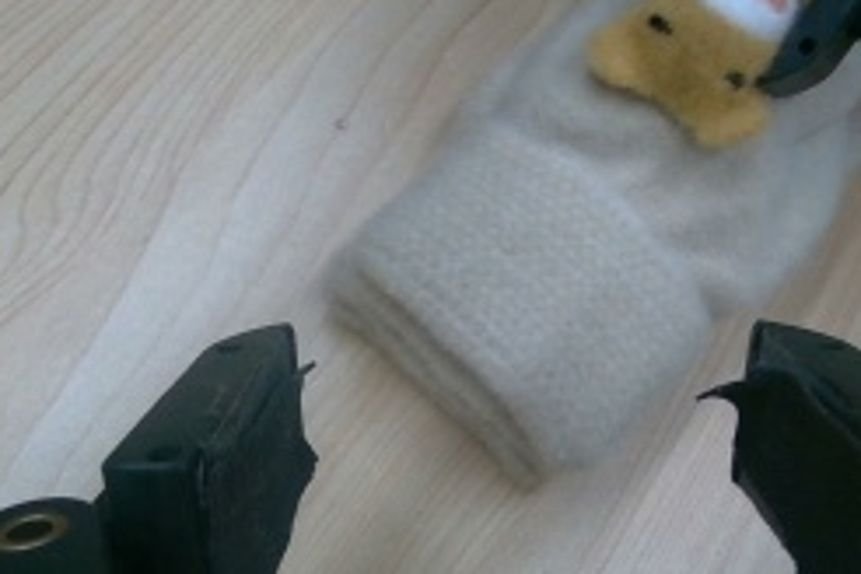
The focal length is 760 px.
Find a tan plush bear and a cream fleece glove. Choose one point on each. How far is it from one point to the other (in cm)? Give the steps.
Tan plush bear: pixel (687, 50), depth ≈ 15.5 cm
Cream fleece glove: pixel (540, 278), depth ≈ 16.0 cm
Difference in the image plane ≈ 5.5 cm
Depth difference = 16.0 − 15.5 = 0.5 cm
Distance = √(difference in the image plane² + depth difference²) = √(5.5² + 0.5²) = 5.5 cm
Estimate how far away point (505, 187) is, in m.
0.164
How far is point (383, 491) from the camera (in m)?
0.177
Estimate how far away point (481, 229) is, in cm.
16.2
